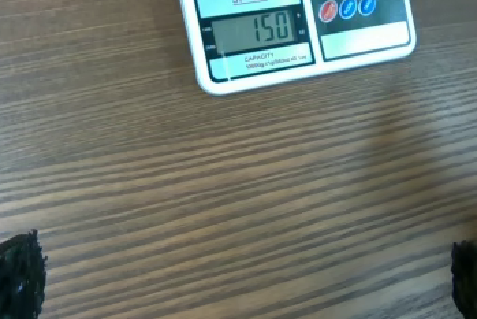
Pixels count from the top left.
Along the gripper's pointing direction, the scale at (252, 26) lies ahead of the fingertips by 0.19 m.
